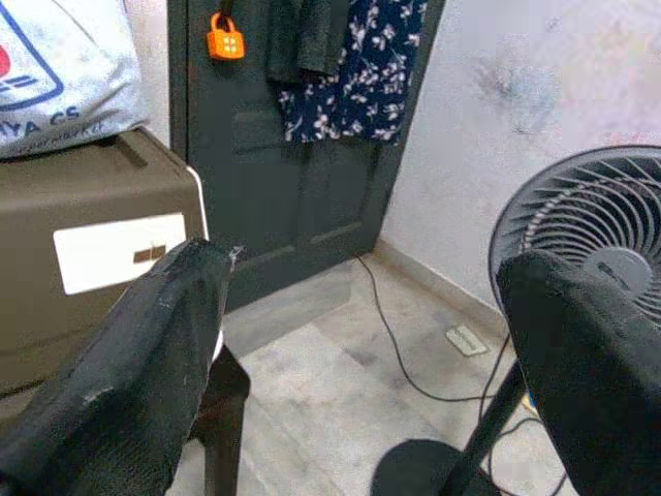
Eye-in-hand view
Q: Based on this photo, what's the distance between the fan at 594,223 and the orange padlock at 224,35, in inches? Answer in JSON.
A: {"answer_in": 27.7}
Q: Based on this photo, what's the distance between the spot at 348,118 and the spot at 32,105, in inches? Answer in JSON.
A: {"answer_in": 33.3}
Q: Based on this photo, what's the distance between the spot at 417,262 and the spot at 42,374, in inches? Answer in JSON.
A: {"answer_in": 49.3}
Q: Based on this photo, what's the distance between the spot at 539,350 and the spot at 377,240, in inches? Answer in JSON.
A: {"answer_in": 58.4}
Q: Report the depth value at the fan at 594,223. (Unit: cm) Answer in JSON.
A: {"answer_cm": 45.4}
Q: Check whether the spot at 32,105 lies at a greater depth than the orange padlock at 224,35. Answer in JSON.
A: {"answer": false}
